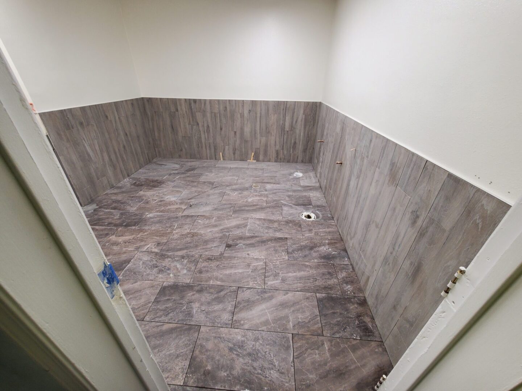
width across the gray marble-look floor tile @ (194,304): 0.3 m
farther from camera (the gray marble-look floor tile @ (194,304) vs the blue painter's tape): the gray marble-look floor tile
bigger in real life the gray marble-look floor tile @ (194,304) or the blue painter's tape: the gray marble-look floor tile
